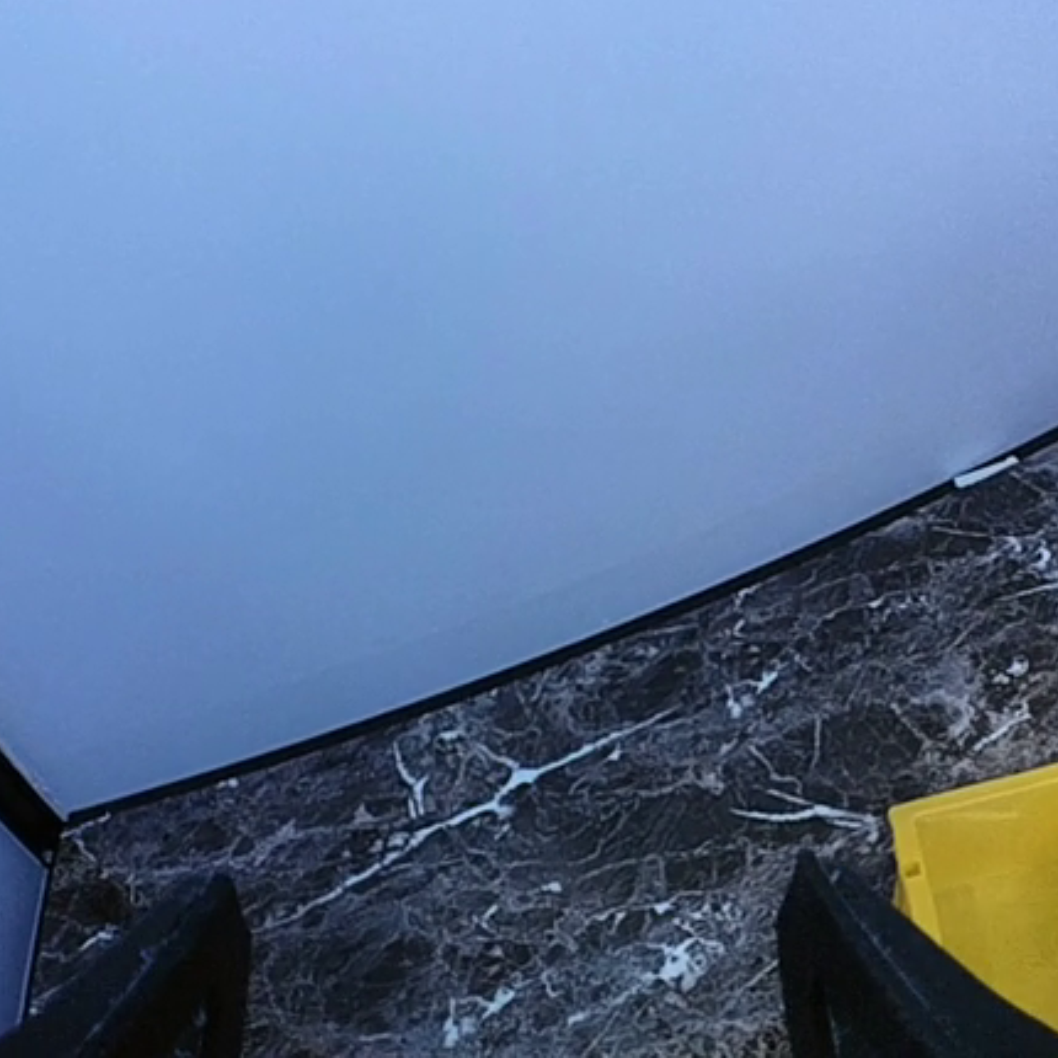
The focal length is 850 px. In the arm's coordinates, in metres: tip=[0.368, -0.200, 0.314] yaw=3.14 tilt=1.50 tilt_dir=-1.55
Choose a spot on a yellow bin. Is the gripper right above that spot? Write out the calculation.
Yellow bin: at (1049, 874)
Where the gripper would land: below the image
Offset right in the image ≈ 0.185 m
Offset up in the image ≈ 0.129 m
Image right, in the arm's axes = (cos(yaw), sin(yaw)) = (cos(3.14), sin(3.14)) = (-1.000, 0.002)
Image up, in the arm's axes = (-sin(yaw), cos(yaw)) = (-0.002, -1.000)
Move = offset right · image right + offset up · image up = 0.185 · (-1.000, 0.002) + 0.129 · (-0.002, -1.000) = (-0.185, -0.129) m
Target = tip + move = (0.368, -0.200) + (-0.185, -0.129) = (0.183, -0.329) m
Distance to move = √((-0.185)² + (-0.129)²) = 0.226 m
Lined up (within 0.02 m)? 0.226 ≥ 0.02, so no
